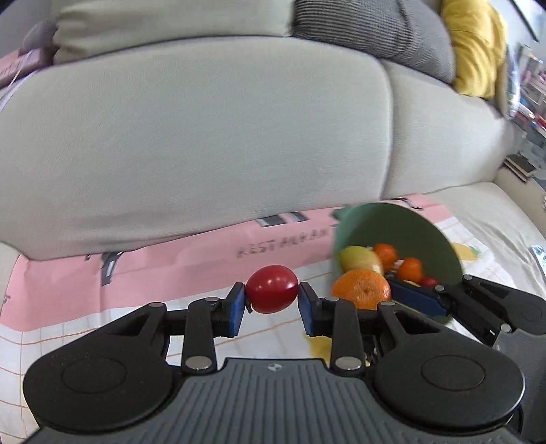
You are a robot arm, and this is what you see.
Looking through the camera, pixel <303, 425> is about 41 millimetres away.
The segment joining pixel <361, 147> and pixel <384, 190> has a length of 139 millimetres.
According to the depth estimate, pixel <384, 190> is 530 millimetres from the camera.
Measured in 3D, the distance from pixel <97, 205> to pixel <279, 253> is 282 millimetres.
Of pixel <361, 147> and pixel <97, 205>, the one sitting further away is pixel <361, 147>.
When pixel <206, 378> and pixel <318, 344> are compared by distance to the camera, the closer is pixel <206, 378>.
